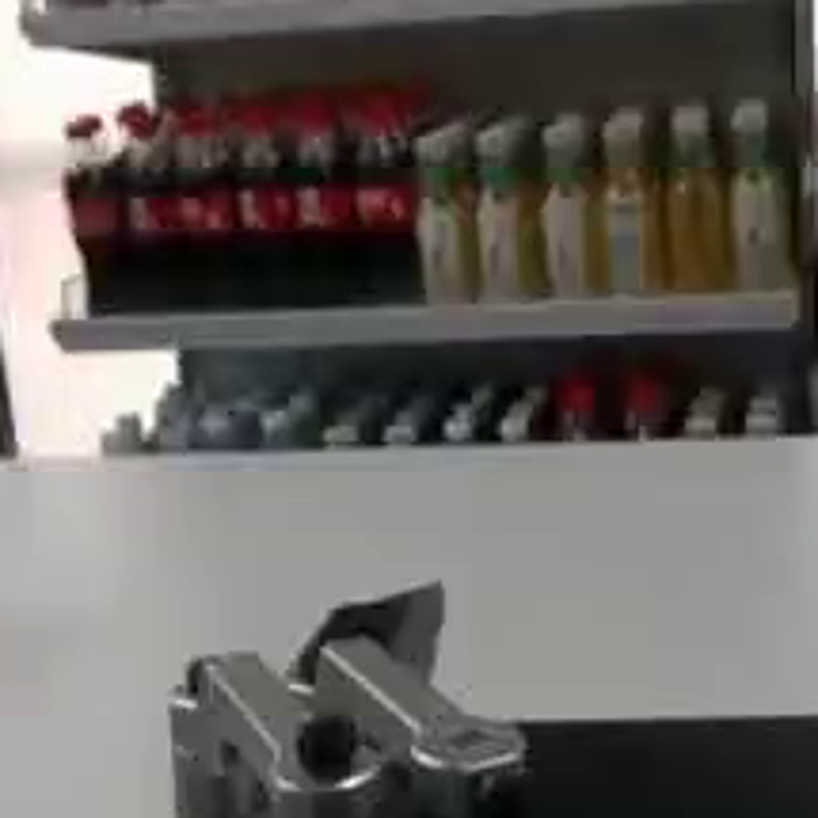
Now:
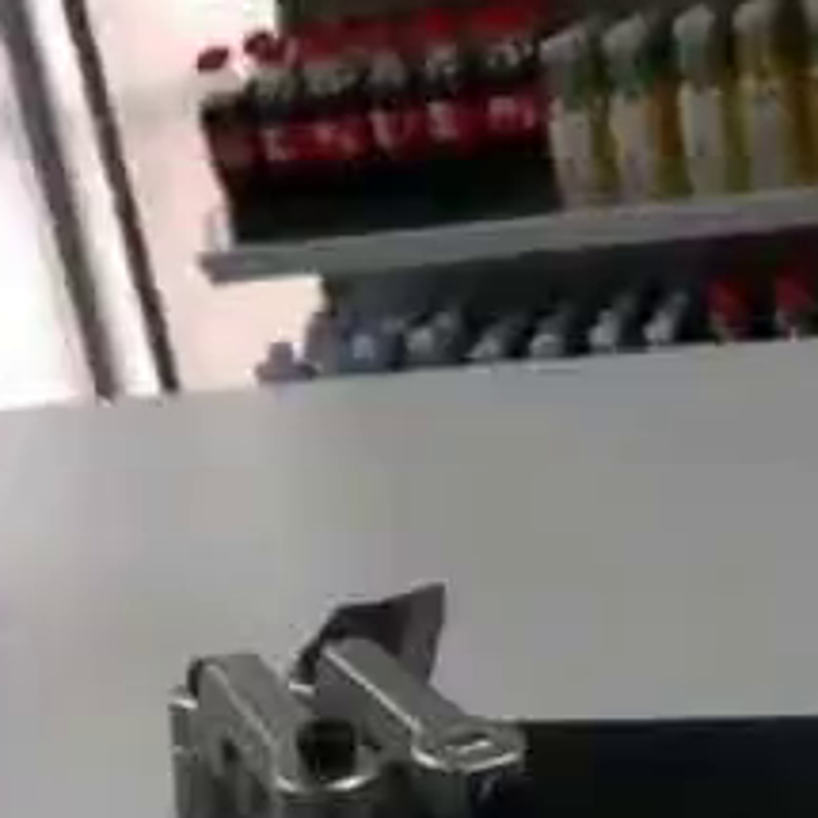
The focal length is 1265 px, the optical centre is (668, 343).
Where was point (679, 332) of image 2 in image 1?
[532, 429]
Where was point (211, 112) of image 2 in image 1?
[77, 179]
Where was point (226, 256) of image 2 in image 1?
[80, 326]
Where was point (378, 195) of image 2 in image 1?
[241, 274]
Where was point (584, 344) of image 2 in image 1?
[438, 435]
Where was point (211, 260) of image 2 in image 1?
[64, 329]
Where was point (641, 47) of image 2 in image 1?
[512, 150]
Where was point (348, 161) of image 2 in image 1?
[213, 238]
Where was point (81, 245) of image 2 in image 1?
out of view
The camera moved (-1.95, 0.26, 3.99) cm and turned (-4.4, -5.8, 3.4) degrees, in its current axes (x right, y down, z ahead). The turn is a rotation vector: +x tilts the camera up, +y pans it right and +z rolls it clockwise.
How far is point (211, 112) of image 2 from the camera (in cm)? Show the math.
Match in image 1: (77, 179)
Lens distortion: small
Corrected for the turn = (77, 179) rotated by (4.4, 5.8, -3.4) degrees = (210, 119)
Shift in y = 119 − 112 = 7 px, too small to triangulate
Estimated depth ≈ 149.9 cm
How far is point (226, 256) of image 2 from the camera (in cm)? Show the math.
Match in image 1: (80, 326)
Lens distortion: small
Corrected for the turn = (80, 326) rotated by (4.4, 5.8, -3.4) degrees = (225, 261)
Shift in y = 261 − 256 = 5 px, too small to triangulate
Estimated depth ≈ 150.9 cm
